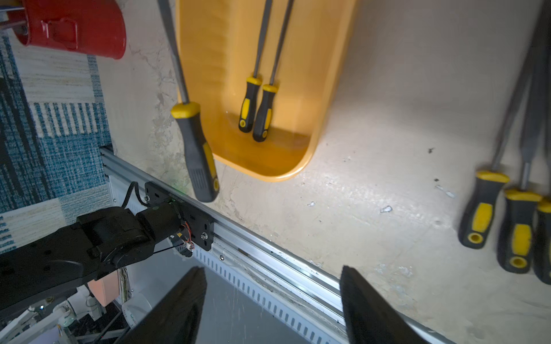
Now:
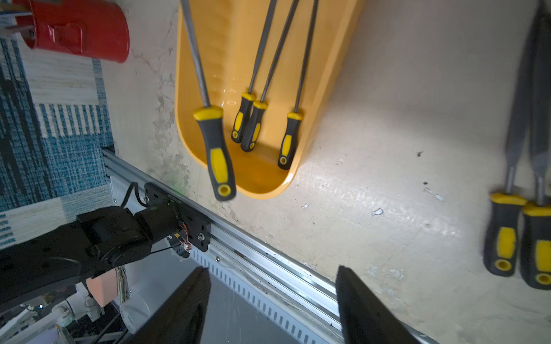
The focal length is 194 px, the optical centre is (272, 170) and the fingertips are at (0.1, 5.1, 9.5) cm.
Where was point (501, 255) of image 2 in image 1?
[516, 252]
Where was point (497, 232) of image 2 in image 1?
[512, 230]
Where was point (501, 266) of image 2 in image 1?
[516, 263]
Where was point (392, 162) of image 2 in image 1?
[401, 159]
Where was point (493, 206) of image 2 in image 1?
[507, 203]
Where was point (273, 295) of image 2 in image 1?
[278, 293]
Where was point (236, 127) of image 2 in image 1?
[244, 116]
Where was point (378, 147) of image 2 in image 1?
[387, 144]
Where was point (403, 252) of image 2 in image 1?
[412, 249]
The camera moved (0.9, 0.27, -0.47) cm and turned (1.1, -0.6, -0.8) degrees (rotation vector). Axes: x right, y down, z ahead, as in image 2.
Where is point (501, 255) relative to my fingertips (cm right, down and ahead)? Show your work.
Same point in image 1: (516, 252)
Lens distortion: small
Corrected for the turn = (516, 252) rotated by (-1.1, 0.6, 0.8) degrees = (522, 261)
Shift in x = 522 - 501 = 21 px
Pixels from centre = 522 - 272 = 250 px
Depth = (focal length × move right - pixels from centre × move ahead) / shift = (194 × 0.9 - 250 × (-0.47)) / 21 = (174.6 - (-117.5)) / 21 = 292.1 / 21 = 13.9 cm
Right of the camera ≈ 16.6 cm
Down from the camera ≈ 5.8 cm
From the fingertips = (right, down, depth) - fingertips = (16.6, 5.8, 13.9) - (0.1, 5.1, 9.5) = (16.5, 0.7, 4.4) cm
If I closed now, would that point be between the fingertips? no
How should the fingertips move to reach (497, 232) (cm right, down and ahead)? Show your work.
Same point in image 1: (512, 230)
Lens distortion: small
Corrected for the turn = (512, 230) rotated by (-1.1, 0.6, 0.8) degrees = (518, 238)
Shift in x = 518 - 497 = 21 px
Pixels from centre = 518 - 272 = 246 px
Depth = (focal length × move right - pixels from centre × move ahead) / shift = (194 × 0.9 - 246 × (-0.47)) / 21 = (174.6 - (-115.62)) / 21 = 290.22 / 21 = 13.8 cm
Right of the camera ≈ 16.1 cm
Down from the camera ≈ 4.2 cm
From the fingertips = (right, down, depth) - fingertips = (16.1, 4.2, 13.8) - (0.1, 5.1, 9.5) = (16.0, -0.9, 4.3) cm
If I closed now, would that point be between the fingertips? no
